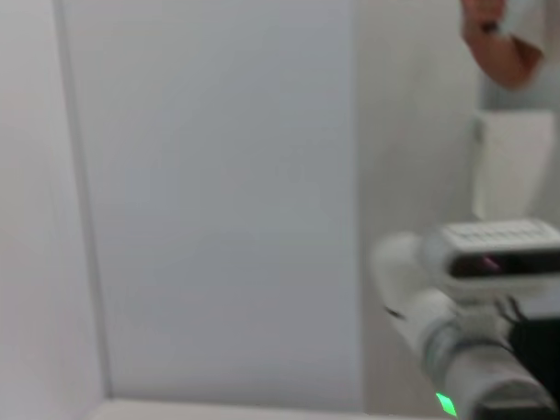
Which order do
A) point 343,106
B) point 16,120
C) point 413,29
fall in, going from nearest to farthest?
point 16,120 → point 343,106 → point 413,29

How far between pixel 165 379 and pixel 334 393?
25.5cm

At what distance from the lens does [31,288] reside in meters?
0.655

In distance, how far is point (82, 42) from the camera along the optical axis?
30.03 inches

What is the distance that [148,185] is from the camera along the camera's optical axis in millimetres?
798

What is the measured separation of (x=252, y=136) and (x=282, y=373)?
35.6 cm

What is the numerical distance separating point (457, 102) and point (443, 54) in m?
0.116

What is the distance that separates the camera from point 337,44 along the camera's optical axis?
2.454 feet

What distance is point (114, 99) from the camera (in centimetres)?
77.6

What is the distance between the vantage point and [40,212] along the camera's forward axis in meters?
0.676

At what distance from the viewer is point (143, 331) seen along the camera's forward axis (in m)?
0.839

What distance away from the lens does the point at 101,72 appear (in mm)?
770

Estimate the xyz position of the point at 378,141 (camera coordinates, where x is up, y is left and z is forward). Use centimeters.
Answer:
(16.5, -23.8, 136.0)

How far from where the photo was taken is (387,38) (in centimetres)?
132.7

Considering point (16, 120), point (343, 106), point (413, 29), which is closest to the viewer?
point (16, 120)

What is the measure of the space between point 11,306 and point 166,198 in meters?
0.257

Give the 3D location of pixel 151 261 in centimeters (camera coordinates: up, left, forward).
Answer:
(-7.6, 18.8, 81.9)

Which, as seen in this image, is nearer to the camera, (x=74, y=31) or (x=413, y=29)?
(x=74, y=31)

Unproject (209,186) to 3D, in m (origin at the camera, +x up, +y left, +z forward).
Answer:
(0.034, 0.101, 0.793)

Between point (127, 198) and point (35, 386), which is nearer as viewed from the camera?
point (35, 386)

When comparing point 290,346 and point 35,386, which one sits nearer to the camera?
point 35,386

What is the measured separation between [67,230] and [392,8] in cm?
93.3

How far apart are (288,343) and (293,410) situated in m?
0.096
